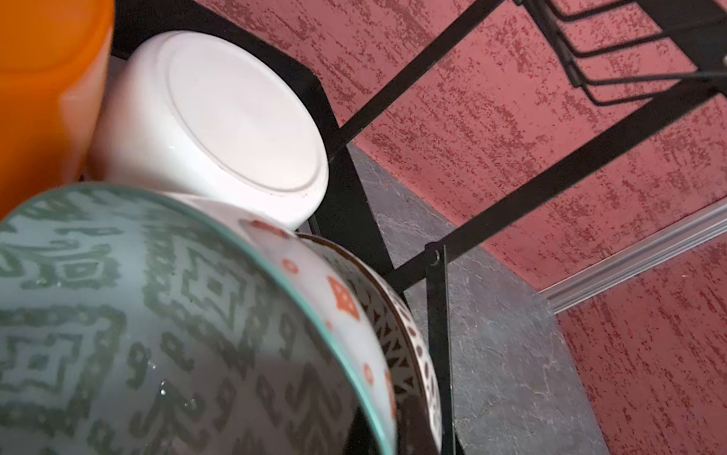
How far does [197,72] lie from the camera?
6.77 inches

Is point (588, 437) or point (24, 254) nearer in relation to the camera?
point (24, 254)

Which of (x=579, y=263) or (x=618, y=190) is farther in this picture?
(x=579, y=263)

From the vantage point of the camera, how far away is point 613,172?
20.68 inches

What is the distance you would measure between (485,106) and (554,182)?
0.29 m

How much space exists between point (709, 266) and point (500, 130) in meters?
0.42

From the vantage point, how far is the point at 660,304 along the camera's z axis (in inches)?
24.28

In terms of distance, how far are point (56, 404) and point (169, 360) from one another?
0.03m

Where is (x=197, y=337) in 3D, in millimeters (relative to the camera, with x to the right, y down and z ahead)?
(-55, 34, 139)

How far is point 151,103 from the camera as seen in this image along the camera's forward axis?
0.15 m

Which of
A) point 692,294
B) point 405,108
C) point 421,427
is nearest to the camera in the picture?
point 421,427

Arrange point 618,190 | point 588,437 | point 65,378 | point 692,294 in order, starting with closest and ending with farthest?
point 65,378 → point 588,437 → point 618,190 → point 692,294

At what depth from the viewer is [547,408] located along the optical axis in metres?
0.47

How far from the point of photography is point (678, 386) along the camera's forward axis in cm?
56.4

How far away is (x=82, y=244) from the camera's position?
0.346 ft

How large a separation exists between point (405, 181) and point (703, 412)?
19.82 inches

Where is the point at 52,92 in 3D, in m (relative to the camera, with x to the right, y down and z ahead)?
(-0.075, -0.031, 0.097)

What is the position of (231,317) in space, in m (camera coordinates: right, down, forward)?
(-0.043, 0.027, 0.136)

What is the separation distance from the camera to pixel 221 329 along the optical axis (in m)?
0.14

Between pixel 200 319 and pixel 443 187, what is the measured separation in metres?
0.43

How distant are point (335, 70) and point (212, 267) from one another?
12.60 inches

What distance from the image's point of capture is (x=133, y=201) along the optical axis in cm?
8.7

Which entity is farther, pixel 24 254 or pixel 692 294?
pixel 692 294
